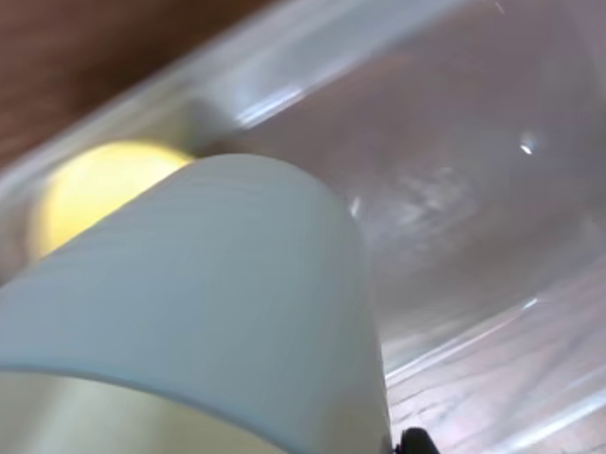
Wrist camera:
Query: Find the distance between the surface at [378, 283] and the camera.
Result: 30.1 cm
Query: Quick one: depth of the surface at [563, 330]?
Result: 29.6 cm
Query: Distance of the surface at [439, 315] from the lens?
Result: 30.0 cm
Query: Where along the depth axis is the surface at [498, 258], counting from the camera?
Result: 29.4 cm
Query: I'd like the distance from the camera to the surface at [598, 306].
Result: 29.3 cm
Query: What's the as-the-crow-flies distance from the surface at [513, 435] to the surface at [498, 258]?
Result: 10.6 cm
